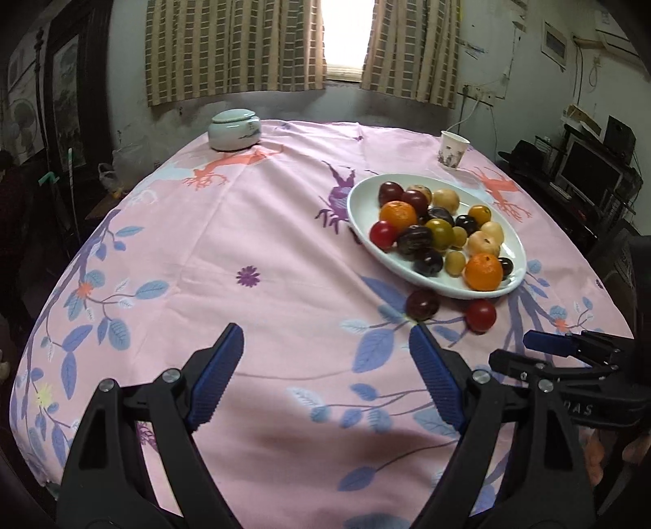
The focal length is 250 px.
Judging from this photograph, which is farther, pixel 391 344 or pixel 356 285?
pixel 356 285

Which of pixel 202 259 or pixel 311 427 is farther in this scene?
pixel 202 259

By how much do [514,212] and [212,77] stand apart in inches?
51.40

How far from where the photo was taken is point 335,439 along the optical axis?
0.136 meters

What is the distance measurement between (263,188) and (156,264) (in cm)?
20.9

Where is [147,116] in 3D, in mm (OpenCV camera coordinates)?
(-999, -798, 966)

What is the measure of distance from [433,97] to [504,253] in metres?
0.966

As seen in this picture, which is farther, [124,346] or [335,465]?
[124,346]

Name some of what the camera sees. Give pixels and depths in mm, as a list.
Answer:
- white plate [366, 204]: 332 mm

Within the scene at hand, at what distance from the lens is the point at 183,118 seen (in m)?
1.021

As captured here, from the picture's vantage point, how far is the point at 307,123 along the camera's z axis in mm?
683

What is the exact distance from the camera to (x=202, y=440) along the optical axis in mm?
126

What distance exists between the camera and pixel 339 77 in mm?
951

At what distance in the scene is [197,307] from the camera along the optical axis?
0.215 metres

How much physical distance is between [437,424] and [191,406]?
0.172 metres

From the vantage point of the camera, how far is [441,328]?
0.706 feet

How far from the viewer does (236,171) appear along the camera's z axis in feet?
1.421

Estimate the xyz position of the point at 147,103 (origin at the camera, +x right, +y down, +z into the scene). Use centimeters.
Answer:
(-99.1, -86.2, 91.8)
